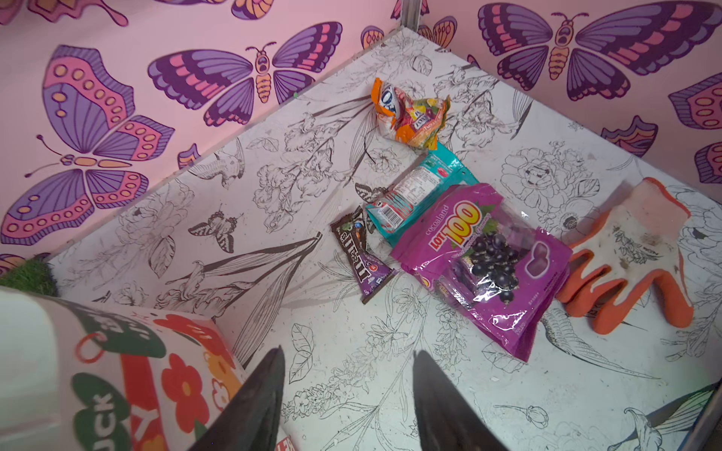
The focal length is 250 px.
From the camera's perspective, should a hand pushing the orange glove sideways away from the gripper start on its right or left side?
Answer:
left
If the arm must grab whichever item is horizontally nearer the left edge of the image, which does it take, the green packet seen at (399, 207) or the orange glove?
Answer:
the green packet
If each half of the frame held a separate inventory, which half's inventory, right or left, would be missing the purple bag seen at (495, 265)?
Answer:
left
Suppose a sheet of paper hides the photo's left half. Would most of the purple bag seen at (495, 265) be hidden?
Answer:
no
